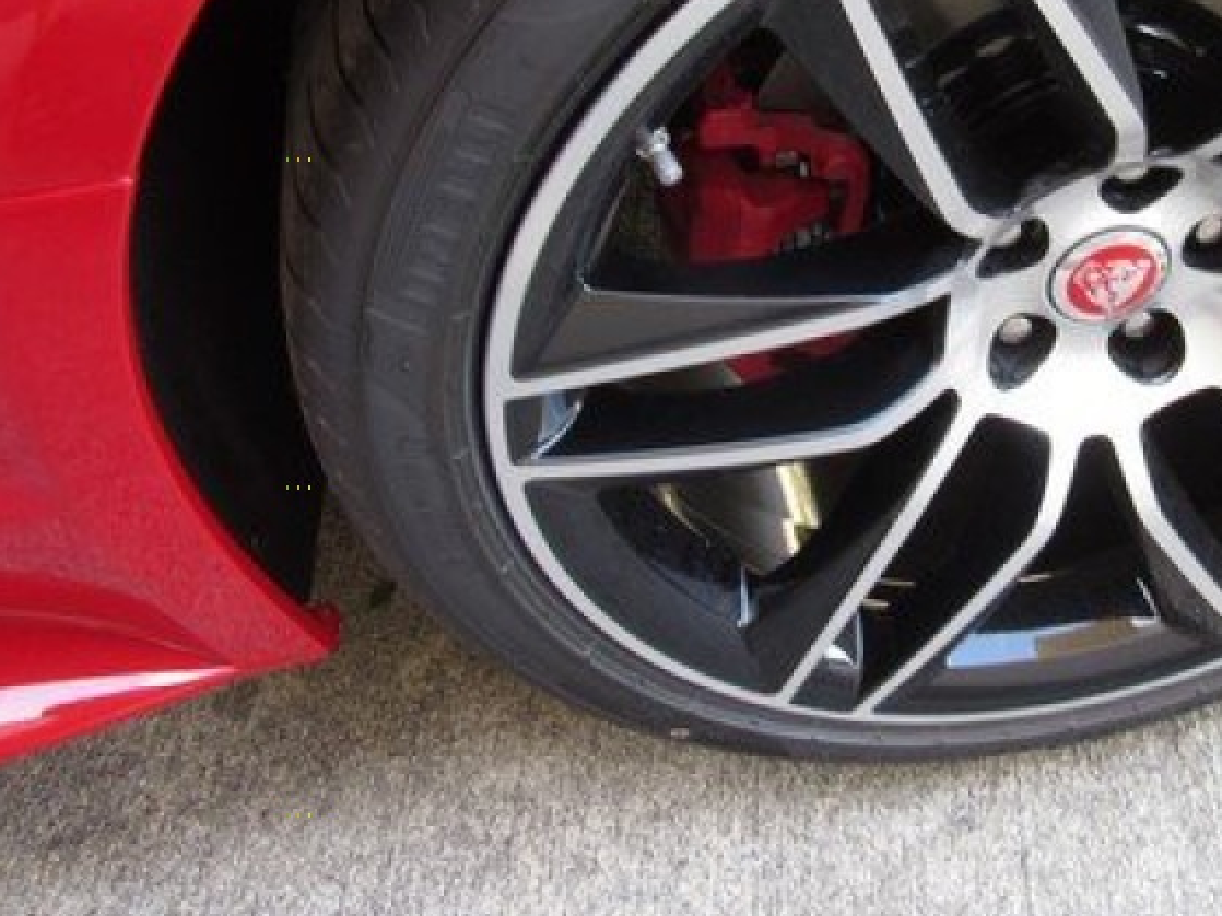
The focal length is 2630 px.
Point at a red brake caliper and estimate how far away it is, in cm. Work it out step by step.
Position in the image: (761, 191)
Edge pixels: (729, 64), (796, 353)
Apparent size = sqrt((796 - 729)**2 + (353 - 64)**2) = 297 px
Physical size ~ 13.8 cm
Distance = focal length * physical size / apparent size = 2630 * 13.8 / 297 = 122.2 cm
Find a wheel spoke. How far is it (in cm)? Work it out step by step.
Position in the image: (729, 315)
Edge pixels: (510, 383), (954, 265)
Apparent size = sqrt((954 - 510)**2 + (383 - 265)**2) = 459 px
Physical size ~ 18.7 cm
Distance = focal length * physical size / apparent size = 2630 * 18.7 / 459 = 107.1 cm
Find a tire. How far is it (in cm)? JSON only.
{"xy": [1043, 92], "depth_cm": 111.8}
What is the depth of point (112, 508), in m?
1.08
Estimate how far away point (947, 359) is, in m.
1.13
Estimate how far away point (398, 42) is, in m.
0.96
